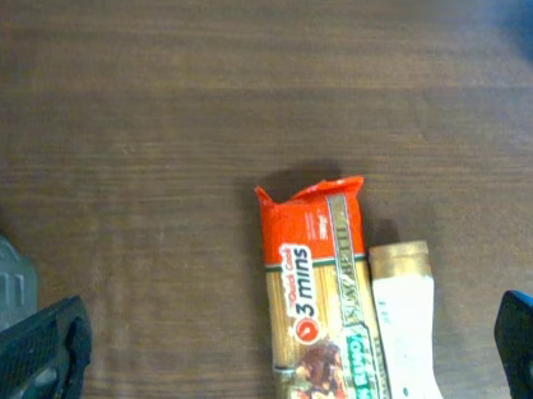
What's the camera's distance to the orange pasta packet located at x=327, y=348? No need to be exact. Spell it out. Three hundred twelve millimetres.
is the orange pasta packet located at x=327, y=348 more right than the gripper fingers Yes.
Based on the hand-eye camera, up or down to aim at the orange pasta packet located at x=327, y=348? Down.
